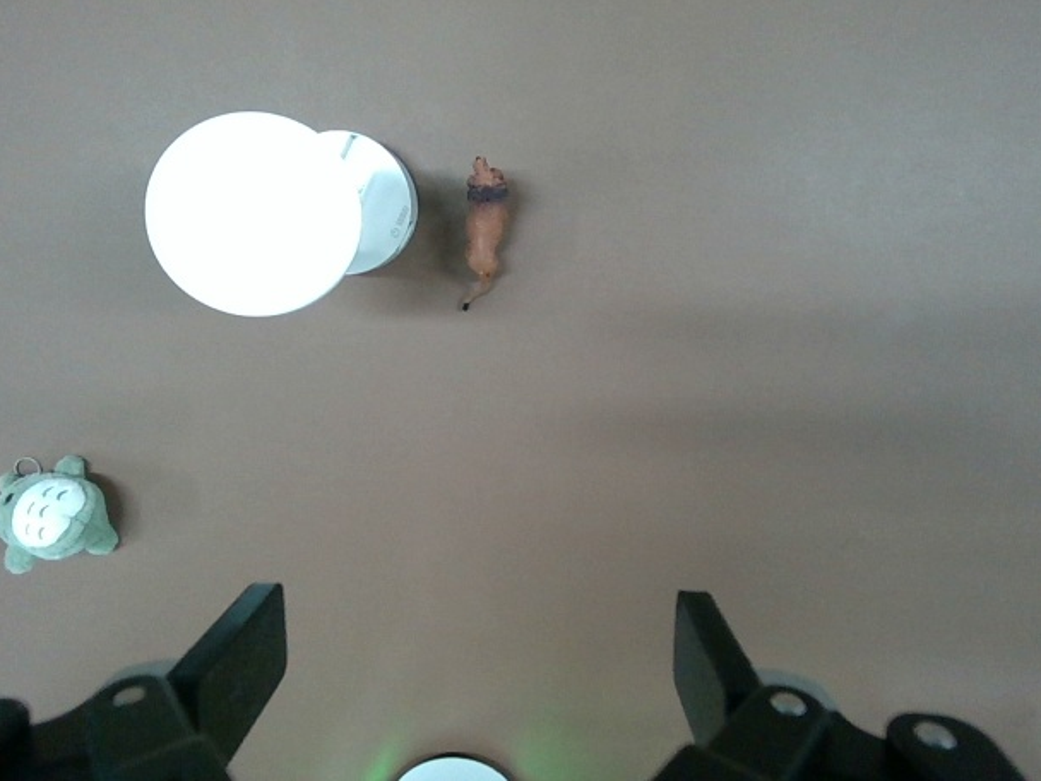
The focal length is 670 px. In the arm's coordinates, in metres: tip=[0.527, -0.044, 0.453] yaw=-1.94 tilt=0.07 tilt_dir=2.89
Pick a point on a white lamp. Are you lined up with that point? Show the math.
White lamp: pixel (267, 208)
Spot straight below the gripper: (507, 368)
Offset right in the image ≈ -0.129 m
Offset up in the image ≈ 0.125 m
Image right, in the arm's axes = (cos(yaw), sin(yaw)) = (cos(-1.94), sin(-1.94)) = (-0.361, -0.933)
Image up, in the arm's axes = (-sin(yaw), cos(yaw)) = (0.933, -0.361)
Move = offset right · image right + offset up · image up = -0.129 · (-0.361, -0.933) + 0.125 · (0.933, -0.361) = (0.163, 0.075) m
New position = tip + move = (0.527, -0.044) + (0.163, 0.075) = (0.690, 0.031) m
Distance to move = √(0.163² + 0.075²) = 0.179 m
Lined up (within 0.02 m)? 0.179 ≥ 0.02, so no
